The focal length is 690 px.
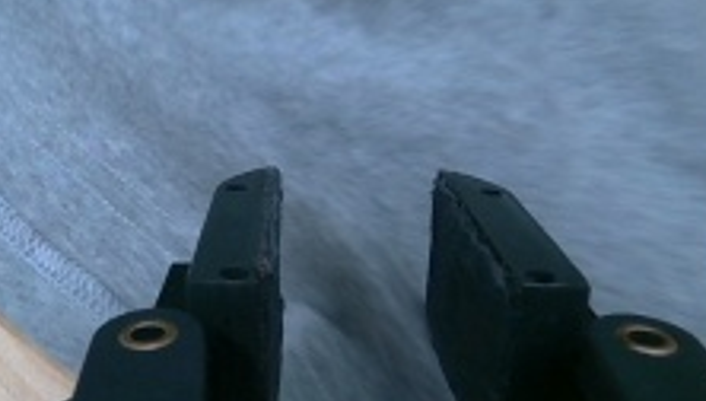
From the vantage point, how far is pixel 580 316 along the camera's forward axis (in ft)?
0.24

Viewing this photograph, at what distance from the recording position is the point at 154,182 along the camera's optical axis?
13.6cm

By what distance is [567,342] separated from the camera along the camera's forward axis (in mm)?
75

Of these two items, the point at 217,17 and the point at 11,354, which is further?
the point at 217,17

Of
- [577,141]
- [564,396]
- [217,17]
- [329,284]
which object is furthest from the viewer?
[217,17]

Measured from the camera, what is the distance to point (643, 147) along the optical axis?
0.14 metres

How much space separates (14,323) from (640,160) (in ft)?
0.40

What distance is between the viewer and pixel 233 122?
0.470 ft

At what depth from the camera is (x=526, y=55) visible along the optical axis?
152mm

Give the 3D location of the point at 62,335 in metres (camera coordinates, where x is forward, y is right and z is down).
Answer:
(0.118, -0.051, 0.024)

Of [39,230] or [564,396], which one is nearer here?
[564,396]

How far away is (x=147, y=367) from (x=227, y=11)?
0.12 metres

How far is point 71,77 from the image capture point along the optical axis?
155 millimetres

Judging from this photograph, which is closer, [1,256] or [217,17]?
[1,256]

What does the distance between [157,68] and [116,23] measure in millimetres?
19

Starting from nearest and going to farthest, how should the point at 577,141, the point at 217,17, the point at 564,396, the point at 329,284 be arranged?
the point at 564,396
the point at 329,284
the point at 577,141
the point at 217,17

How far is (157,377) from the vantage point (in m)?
0.06

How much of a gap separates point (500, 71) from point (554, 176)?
0.03m

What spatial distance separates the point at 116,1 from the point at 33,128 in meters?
0.04

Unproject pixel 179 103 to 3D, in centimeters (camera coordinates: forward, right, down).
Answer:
(14.8, -3.8, -2.1)

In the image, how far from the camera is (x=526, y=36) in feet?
0.51

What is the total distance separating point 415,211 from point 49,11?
104 mm

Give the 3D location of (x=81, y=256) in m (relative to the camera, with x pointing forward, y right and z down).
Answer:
(0.124, -0.050, 0.010)
